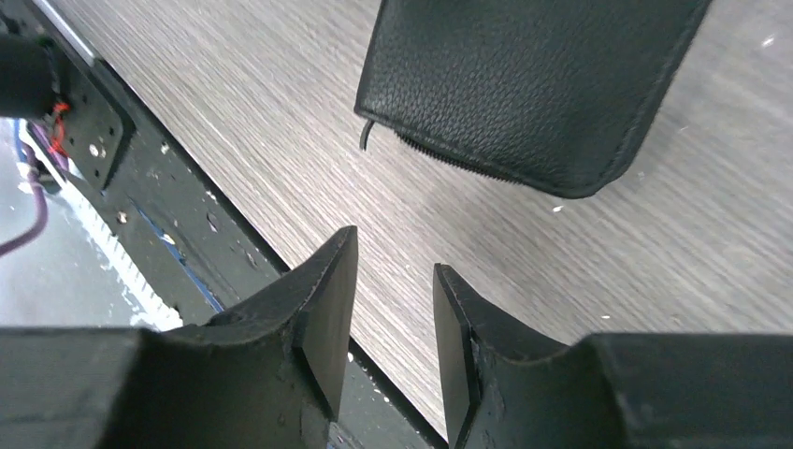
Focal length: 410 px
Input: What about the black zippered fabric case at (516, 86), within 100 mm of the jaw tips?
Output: yes
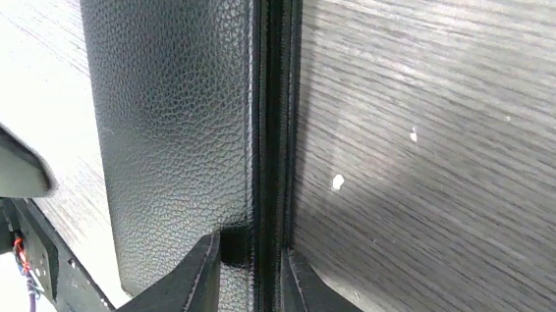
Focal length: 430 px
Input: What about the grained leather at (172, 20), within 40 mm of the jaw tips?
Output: no
